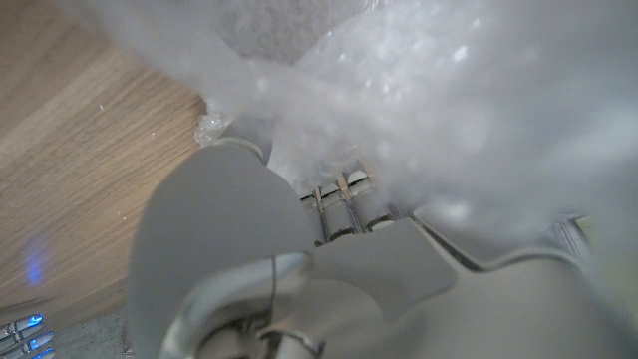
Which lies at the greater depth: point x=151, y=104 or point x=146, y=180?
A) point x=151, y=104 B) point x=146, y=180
B)
